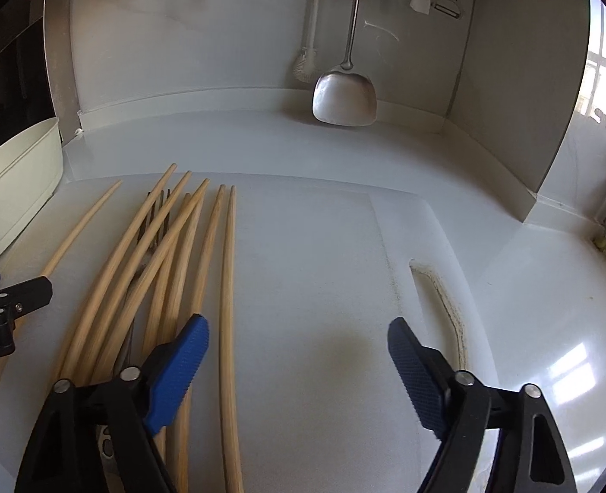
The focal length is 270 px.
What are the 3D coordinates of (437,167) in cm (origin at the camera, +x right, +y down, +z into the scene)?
(18.3, -10.9, 31.7)

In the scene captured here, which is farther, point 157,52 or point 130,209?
point 157,52

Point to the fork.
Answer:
[147, 256]

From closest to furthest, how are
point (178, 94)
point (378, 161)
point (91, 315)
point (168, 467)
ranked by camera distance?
point (168, 467)
point (91, 315)
point (378, 161)
point (178, 94)

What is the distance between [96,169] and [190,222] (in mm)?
222

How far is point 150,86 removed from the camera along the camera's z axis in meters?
0.36

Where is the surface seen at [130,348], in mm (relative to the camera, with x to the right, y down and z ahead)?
(-83, 48, 101)

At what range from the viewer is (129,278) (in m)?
0.12

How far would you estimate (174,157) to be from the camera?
0.26 metres

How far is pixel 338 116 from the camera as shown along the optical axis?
1.151ft

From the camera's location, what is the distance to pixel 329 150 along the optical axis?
30.0cm

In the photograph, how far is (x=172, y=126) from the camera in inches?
13.55

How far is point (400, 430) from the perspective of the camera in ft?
0.31

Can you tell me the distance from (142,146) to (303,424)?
35.7 cm

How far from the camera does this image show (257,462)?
80mm

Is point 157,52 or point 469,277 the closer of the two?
point 469,277

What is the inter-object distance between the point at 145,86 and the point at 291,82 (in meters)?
0.27

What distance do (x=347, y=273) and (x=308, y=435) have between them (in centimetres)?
9.4
